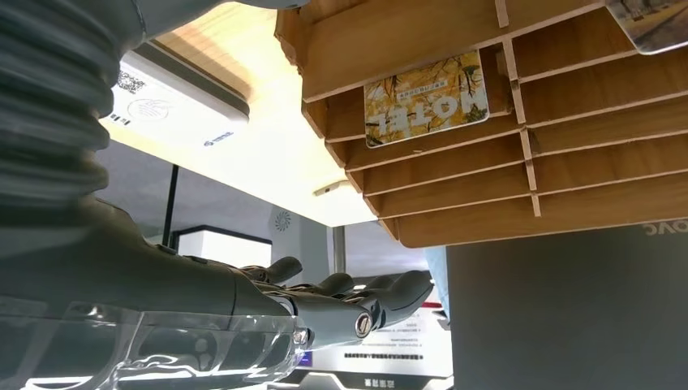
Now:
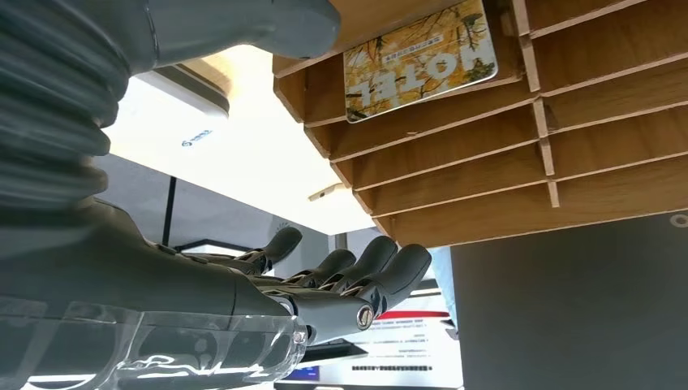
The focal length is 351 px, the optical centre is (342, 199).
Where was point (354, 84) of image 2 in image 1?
[373, 114]
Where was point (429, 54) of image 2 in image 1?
[436, 96]
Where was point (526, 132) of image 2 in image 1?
[514, 155]
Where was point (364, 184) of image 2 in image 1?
[373, 191]
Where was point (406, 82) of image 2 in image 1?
[416, 117]
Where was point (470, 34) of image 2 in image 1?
[469, 82]
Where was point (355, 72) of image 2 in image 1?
[374, 104]
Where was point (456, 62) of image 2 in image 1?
[457, 105]
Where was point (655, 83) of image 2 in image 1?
[621, 120]
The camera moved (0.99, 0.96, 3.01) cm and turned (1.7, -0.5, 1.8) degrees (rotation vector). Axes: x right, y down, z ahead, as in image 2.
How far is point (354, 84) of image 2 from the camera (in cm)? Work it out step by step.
Same point in image 1: (373, 114)
Lens distortion: small
Without the rotation = (373, 114) rotated by (-1.7, 0.5, -1.8) degrees = (373, 124)
Parallax in y = 124 - 84 = 40 px
Pixels from centre = 124 - 199 = -75 px
Depth = (focal length · move down - pixels from centre · move ahead) / parallax = (351 · 0.96 - (-75) · 3.01) / 40 = (336.96 - (-225.75)) / 40 = 562.71 / 40 = 14.1 cm
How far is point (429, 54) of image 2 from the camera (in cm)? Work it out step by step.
Same point in image 1: (436, 96)
Lens distortion: small
Without the rotation = (436, 96) rotated by (-1.7, 0.5, -1.8) degrees = (435, 104)
Parallax in y = 104 - 54 = 50 px
Pixels from centre = 104 - 199 = -95 px
Depth = (focal length · move down - pixels from centre · move ahead) / parallax = (351 · 0.96 - (-95) · 3.01) / 50 = (336.96 - (-285.95)) / 50 = 622.91 / 50 = 12.5 cm
